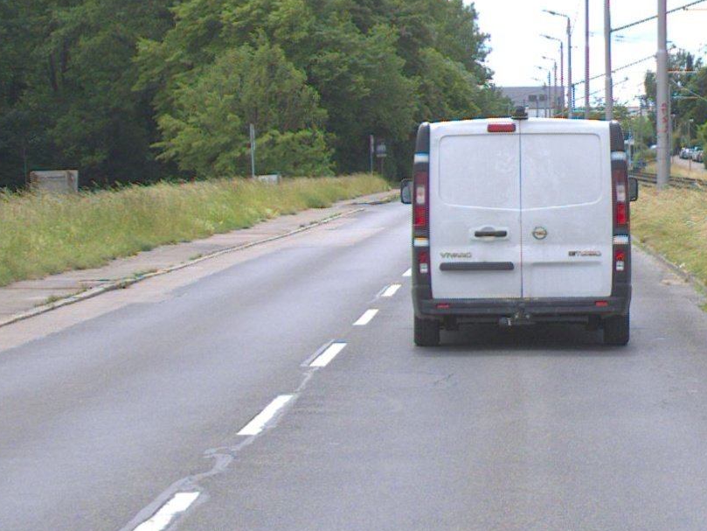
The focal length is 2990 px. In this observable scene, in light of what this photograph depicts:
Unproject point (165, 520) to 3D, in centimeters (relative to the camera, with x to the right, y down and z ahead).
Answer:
(-80, 108, 1289)

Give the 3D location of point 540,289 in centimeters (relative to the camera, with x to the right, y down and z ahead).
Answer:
(151, 20, 2410)

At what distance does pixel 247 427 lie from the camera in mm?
17402

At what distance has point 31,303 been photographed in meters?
33.4

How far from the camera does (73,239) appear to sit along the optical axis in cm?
4626

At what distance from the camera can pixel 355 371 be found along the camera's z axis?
72.8 ft

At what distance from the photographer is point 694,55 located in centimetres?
5584

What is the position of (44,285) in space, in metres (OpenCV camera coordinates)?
(-3.82, 0.24, 37.37)

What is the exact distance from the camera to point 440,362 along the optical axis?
23135 millimetres

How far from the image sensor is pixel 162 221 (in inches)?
2188

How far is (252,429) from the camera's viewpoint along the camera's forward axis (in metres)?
17.4

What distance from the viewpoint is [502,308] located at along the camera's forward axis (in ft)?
78.7
